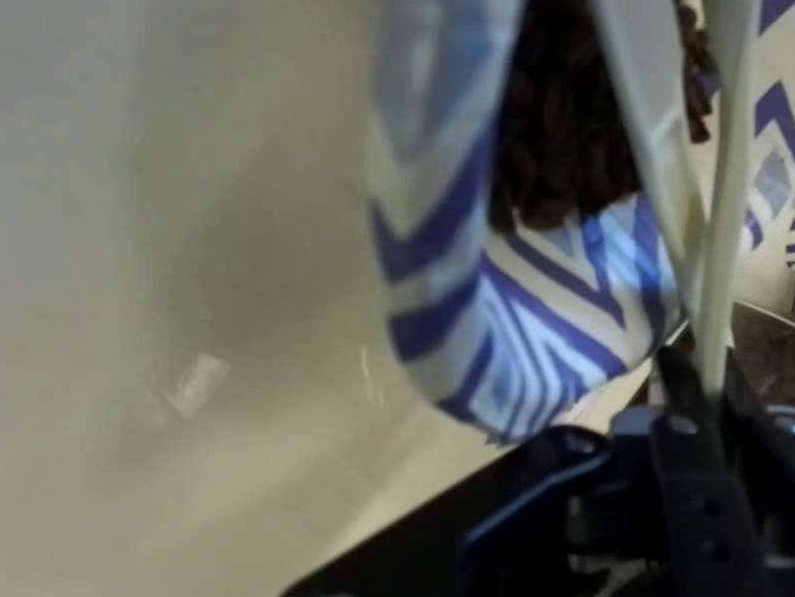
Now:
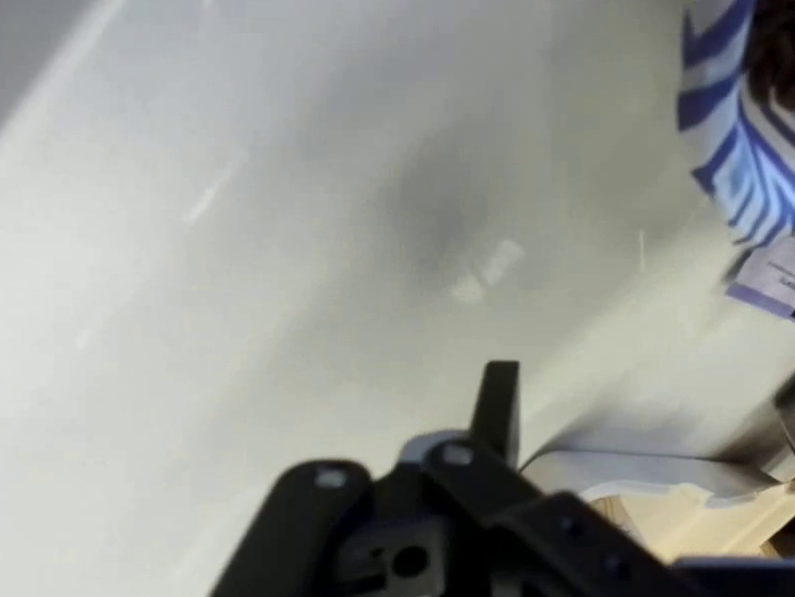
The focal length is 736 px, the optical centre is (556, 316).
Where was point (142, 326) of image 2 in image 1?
out of view
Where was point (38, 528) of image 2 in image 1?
out of view
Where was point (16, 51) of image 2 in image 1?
out of view
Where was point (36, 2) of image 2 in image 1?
out of view
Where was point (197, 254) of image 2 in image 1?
out of view
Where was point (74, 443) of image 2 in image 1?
out of view
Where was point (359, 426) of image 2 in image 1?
out of view
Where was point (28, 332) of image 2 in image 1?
out of view
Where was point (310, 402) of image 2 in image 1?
out of view
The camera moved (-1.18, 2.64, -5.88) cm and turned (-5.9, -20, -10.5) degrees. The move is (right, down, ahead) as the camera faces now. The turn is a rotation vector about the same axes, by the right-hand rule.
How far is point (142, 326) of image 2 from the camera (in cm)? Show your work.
Match in image 1: out of view, so can't triangulate
Depth ≈ 15.0 cm
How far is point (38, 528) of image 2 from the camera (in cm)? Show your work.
Match in image 1: out of view, so can't triangulate
Depth ≈ 17.7 cm
